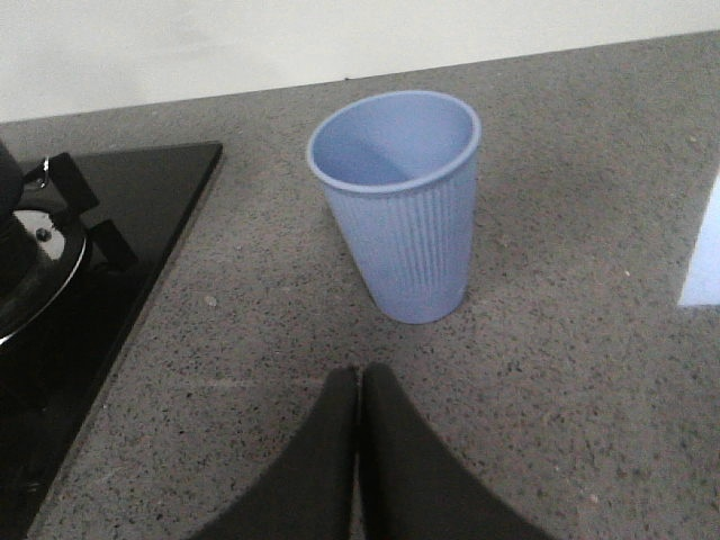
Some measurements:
Prompt: I'm curious how wide the ribbed light-blue cup is. (in centimetres) Round it.
Response: Roughly 7 cm.

Prompt: What's the end-to-end length of the ribbed light-blue cup? (in centimetres) Round it.
Response: I'd guess 12 cm.

Prompt: Depth estimate for the ribbed light-blue cup, please. (in centimetres) Round it.
Response: Its depth is about 31 cm.

